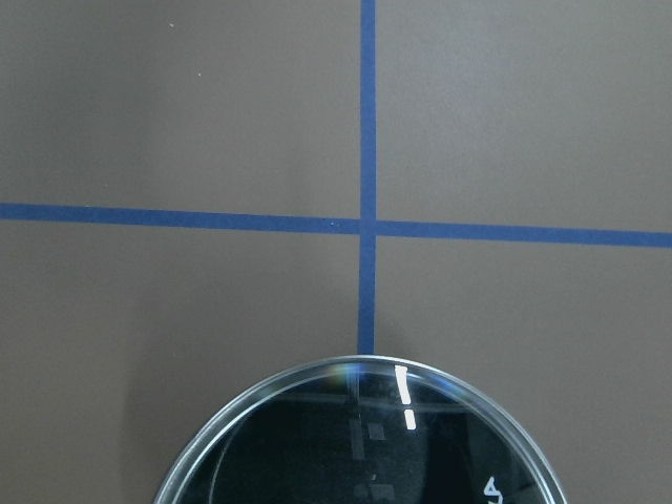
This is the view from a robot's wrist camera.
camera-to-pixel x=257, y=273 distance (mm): 303
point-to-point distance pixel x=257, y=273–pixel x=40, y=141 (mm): 156
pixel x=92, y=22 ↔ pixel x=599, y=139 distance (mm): 335
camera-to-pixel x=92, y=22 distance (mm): 325
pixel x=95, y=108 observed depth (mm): 315
